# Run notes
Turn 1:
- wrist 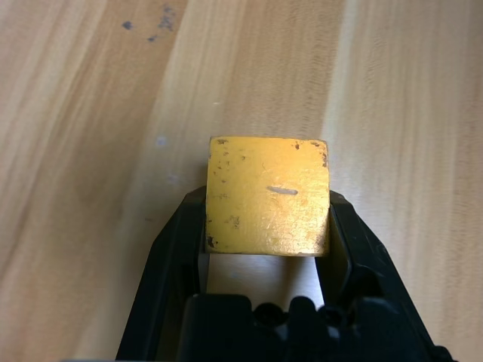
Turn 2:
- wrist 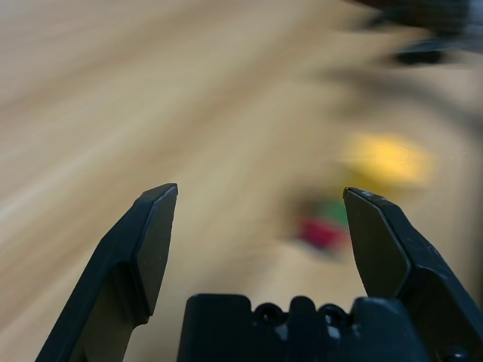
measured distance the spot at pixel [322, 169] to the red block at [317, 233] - 8.4 centimetres
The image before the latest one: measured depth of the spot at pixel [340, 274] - 8.2 centimetres
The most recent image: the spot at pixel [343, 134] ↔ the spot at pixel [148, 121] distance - 24.2 centimetres
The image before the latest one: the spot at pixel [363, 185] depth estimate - 12.9 centimetres
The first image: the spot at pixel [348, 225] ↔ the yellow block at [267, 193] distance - 2.6 centimetres
